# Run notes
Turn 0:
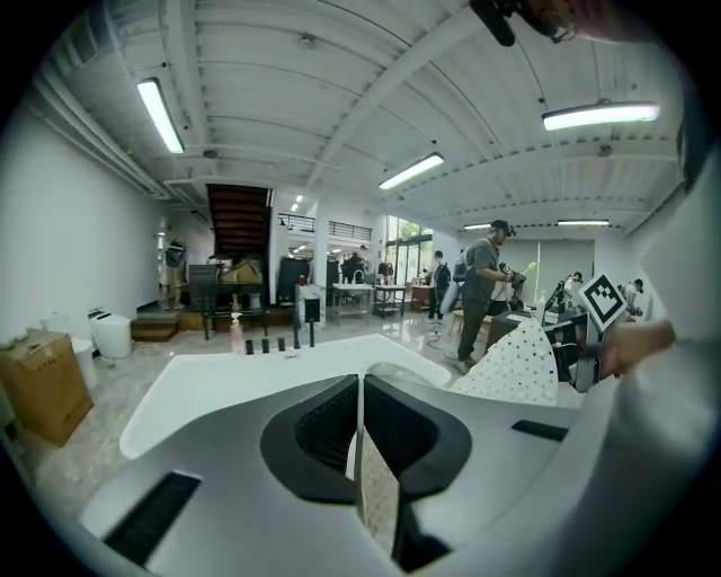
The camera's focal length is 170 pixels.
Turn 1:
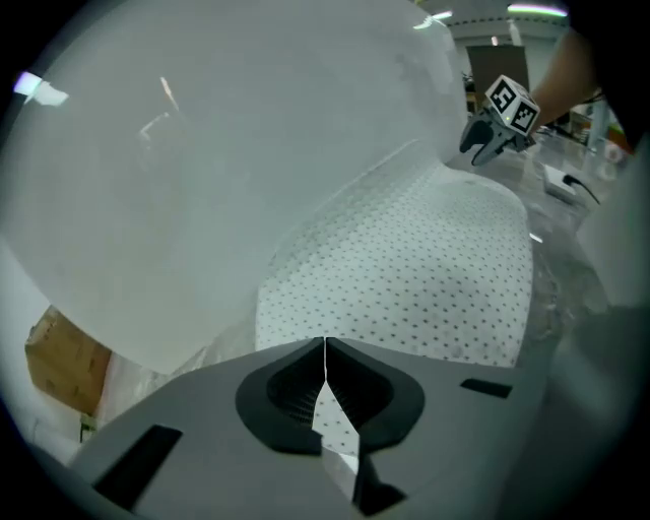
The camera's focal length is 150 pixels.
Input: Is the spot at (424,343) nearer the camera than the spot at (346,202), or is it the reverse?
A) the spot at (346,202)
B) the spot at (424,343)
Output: B
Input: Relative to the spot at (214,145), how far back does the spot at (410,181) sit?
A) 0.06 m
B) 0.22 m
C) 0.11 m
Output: B
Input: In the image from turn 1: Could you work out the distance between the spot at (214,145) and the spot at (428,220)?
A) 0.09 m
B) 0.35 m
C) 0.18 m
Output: B
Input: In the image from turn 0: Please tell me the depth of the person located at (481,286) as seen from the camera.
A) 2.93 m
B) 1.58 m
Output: B
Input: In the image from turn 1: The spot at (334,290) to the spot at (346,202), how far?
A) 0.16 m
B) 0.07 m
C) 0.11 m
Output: A
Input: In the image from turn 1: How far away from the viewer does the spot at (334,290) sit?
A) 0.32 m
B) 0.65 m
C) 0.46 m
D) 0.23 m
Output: D
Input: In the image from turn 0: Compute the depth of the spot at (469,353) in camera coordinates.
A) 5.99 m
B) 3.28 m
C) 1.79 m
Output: C
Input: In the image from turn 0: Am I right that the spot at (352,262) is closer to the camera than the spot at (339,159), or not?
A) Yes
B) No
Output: B
